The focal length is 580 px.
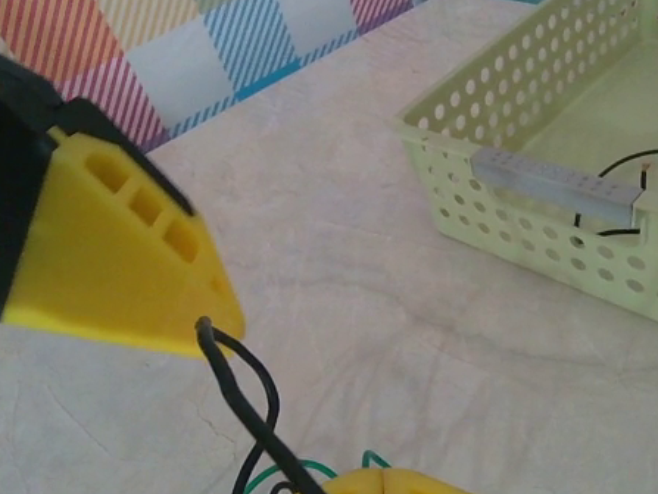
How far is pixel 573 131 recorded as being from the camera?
1.297 ft

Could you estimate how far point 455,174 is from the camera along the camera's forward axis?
30.5cm

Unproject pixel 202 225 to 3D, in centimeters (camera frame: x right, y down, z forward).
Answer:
(-3.4, -0.6, 16.0)

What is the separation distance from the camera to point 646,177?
33.7 cm

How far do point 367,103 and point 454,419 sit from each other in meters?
0.337

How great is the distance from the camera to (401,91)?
52.3cm

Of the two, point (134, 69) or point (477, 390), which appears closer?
point (477, 390)

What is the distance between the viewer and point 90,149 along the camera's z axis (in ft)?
0.462

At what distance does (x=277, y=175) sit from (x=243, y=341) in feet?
0.576

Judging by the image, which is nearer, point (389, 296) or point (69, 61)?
point (389, 296)

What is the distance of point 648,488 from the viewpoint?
21.1 centimetres

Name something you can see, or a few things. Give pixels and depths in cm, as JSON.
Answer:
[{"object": "green basket", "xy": [499, 209], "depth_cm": 29.7}]

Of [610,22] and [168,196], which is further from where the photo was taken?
[610,22]

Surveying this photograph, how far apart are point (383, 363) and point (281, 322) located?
75 mm

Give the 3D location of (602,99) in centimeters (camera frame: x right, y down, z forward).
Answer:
(20.0, -10.8, 41.3)

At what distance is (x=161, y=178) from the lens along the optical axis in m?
0.157

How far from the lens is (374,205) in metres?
0.407

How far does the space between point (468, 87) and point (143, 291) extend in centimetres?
26.3
